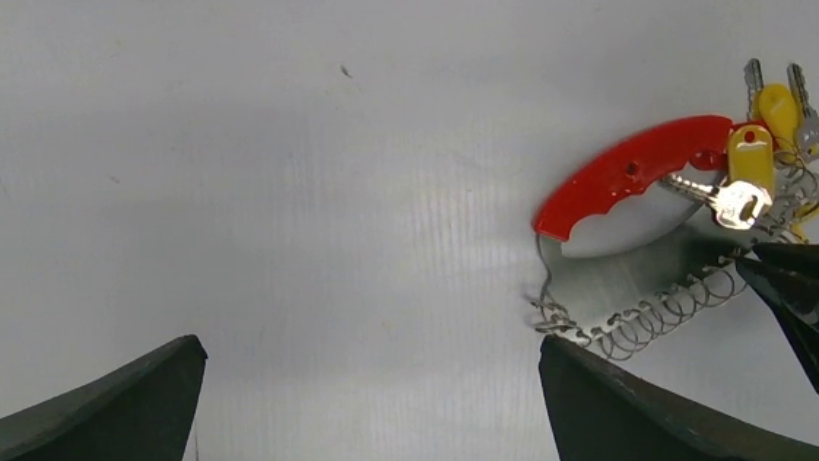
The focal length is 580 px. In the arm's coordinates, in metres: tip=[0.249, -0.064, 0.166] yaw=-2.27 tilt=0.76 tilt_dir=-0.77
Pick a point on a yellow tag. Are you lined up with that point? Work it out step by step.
Yellow tag: pixel (749, 150)
Spot straight below the gripper: (353, 276)
Error right in the picture ~ 0.206 m
Error up in the picture ~ 0.066 m
Picture right, in the arm's axes = (cos(yaw), sin(yaw)) = (cos(-2.27), sin(-2.27)) = (-0.644, -0.765)
Picture up, in the arm's axes = (-sin(yaw), cos(yaw)) = (0.765, -0.644)
Move = error right * picture right + error up * picture up = 0.206 * (-0.644, -0.765) + 0.066 * (0.765, -0.644) = (-0.082, -0.200) m
New position = tip + move = (0.249, -0.064) + (-0.082, -0.200) = (0.167, -0.264) m
Distance to move = sqrt((-0.082)**2 + (-0.200)**2) = 0.216 m
Lined up (within 0.02 m)? 0.216 >= 0.02, so no
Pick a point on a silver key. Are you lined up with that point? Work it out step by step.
Silver key: pixel (737, 202)
Spot straight below the gripper: (353, 276)
Error right in the picture ~ 0.201 m
Error up in the picture ~ 0.040 m
Picture right, in the arm's axes = (cos(yaw), sin(yaw)) = (cos(-2.27), sin(-2.27)) = (-0.644, -0.765)
Picture up, in the arm's axes = (-sin(yaw), cos(yaw)) = (0.765, -0.644)
Move = error right * picture right + error up * picture up = 0.201 * (-0.644, -0.765) + 0.040 * (0.765, -0.644) = (-0.099, -0.180) m
New position = tip + move = (0.249, -0.064) + (-0.099, -0.180) = (0.150, -0.244) m
Distance to move = sqrt((-0.099)**2 + (-0.180)**2) = 0.205 m
Lined up (within 0.02 m)? 0.205 >= 0.02, so no
